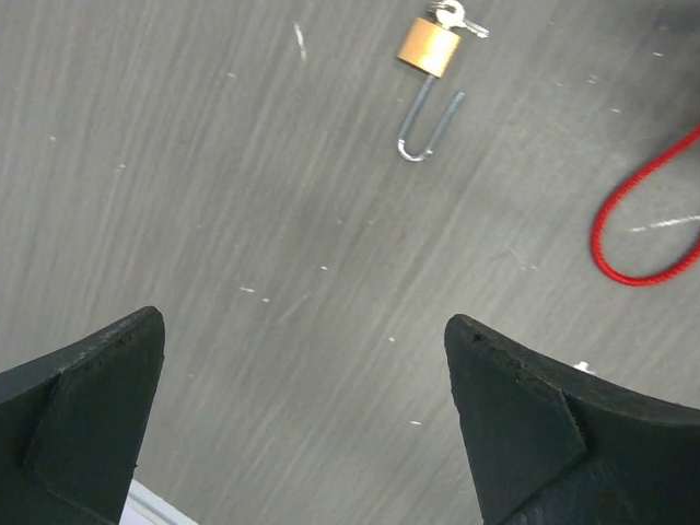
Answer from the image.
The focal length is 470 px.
How far does the camera sit from the point at x=171, y=362? No need to be exact.
Answer:
405 mm
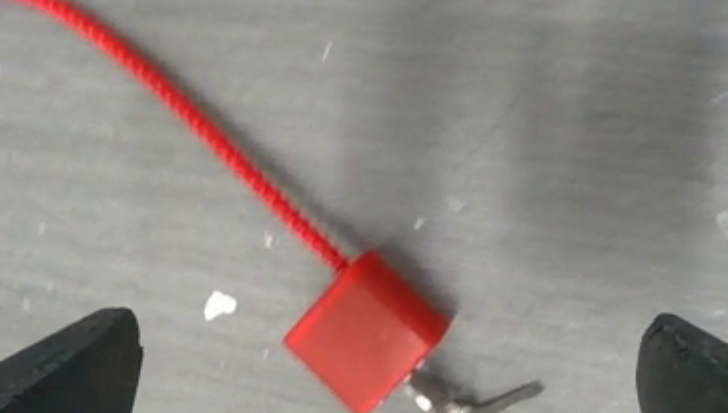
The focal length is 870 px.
How far does the camera sit from the point at x=261, y=315? No need to be exact.
Answer:
252 mm
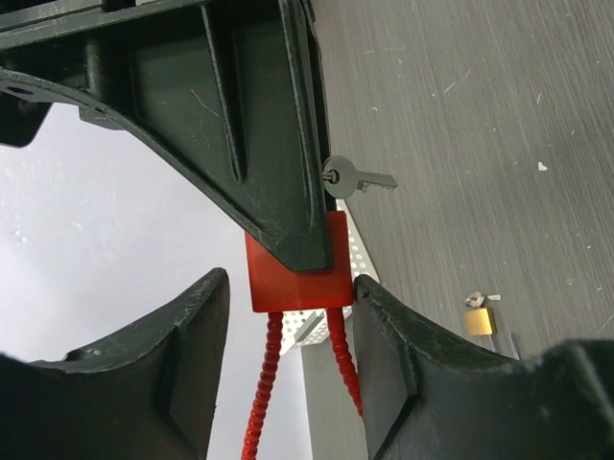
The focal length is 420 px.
How far does the camera sit from the point at x=562, y=61? No need to be exact.
Answer:
371 mm
